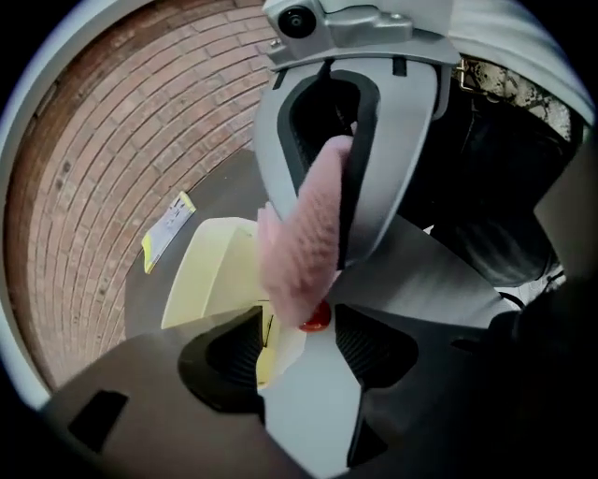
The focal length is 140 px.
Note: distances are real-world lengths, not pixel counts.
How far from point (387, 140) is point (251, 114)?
626mm

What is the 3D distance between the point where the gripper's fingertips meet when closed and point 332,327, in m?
0.072

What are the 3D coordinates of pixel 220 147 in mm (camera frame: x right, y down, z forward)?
(-306, -344, 441)

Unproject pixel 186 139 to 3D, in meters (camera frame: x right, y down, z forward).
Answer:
(-0.398, -0.341, 0.352)

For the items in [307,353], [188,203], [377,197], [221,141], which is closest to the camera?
[377,197]

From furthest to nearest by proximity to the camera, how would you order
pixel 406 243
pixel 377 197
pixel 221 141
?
pixel 221 141
pixel 406 243
pixel 377 197

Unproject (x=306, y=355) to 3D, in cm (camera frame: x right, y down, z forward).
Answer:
(0.8, 14.2, 14.1)

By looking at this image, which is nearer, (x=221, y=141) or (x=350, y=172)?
(x=350, y=172)

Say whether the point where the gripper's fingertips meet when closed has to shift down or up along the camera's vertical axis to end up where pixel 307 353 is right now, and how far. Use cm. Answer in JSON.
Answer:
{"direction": "down", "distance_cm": 8.6}

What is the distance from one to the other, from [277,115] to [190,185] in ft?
1.880

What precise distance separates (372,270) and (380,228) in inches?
5.04

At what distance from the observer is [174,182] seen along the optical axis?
1.325ft

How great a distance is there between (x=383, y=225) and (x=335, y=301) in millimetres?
133

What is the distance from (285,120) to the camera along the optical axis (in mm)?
70

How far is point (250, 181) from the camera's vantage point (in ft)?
1.109

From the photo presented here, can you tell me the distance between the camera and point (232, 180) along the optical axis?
0.375 meters

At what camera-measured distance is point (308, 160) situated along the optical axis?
75 millimetres

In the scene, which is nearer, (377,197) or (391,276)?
(377,197)

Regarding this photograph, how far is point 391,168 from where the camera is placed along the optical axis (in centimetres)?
5.1

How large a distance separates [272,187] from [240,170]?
38.7 centimetres

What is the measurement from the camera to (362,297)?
156 mm

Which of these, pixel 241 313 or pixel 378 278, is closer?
pixel 241 313

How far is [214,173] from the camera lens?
450mm

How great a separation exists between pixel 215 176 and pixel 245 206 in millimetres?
271

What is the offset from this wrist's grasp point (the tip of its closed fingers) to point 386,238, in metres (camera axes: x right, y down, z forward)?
(0.113, -0.052, 0.070)

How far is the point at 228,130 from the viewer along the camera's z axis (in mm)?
423

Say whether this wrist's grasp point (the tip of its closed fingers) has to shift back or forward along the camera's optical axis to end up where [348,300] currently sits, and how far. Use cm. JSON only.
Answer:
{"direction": "forward", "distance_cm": 4.8}
